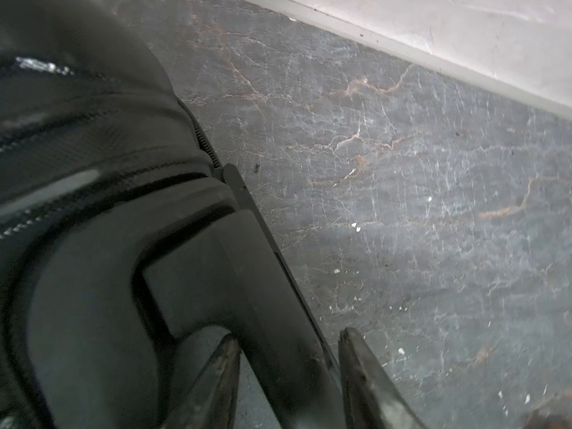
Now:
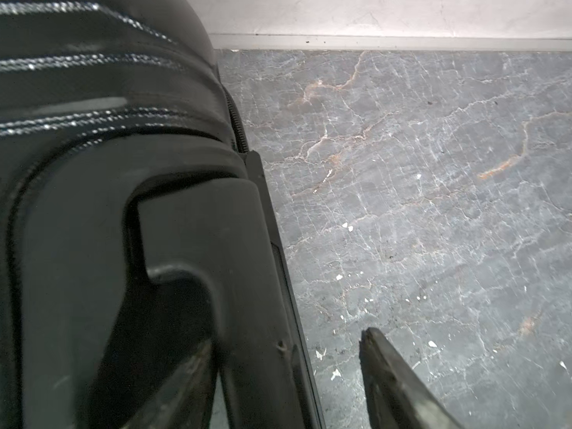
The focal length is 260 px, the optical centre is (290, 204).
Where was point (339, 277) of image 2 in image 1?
[336, 271]
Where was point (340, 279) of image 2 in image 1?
[337, 273]
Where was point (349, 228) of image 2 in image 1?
[357, 228]
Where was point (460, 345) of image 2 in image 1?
[423, 358]
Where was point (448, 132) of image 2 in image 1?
[465, 166]
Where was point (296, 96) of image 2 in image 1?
[339, 87]
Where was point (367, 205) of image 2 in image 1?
[378, 212]
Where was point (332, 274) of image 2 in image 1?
[331, 267]
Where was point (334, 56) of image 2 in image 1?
[384, 59]
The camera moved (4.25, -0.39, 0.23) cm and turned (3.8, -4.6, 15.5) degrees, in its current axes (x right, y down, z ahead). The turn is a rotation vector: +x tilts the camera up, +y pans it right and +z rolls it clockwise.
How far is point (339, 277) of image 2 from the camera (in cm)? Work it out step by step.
Same point in image 1: (336, 271)
Lens distortion: small
Without the rotation = (336, 271) rotated by (-3.8, 4.6, -15.5) degrees = (378, 273)
Shift in x = 378 - 339 = 39 px
Pixels from centre = 378 - 290 = 88 px
Depth = (focal length * move right - pixels from centre * move ahead) / shift = (260 * 4.25 - 88 * 0.23) / 39 = (1105 - 20.24) / 39 = 1084.76 / 39 = 27.8 cm
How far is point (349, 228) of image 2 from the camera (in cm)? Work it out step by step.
Same point in image 1: (357, 228)
Lens distortion: small
Without the rotation = (357, 228) rotated by (-3.8, 4.6, -15.5) degrees = (387, 224)
Shift in x = 387 - 349 = 38 px
Pixels from centre = 387 - 290 = 97 px
Depth = (focal length * move right - pixels from centre * move ahead) / shift = (260 * 4.25 - 97 * 0.23) / 38 = (1105 - 22.31) / 38 = 1082.69 / 38 = 28.5 cm
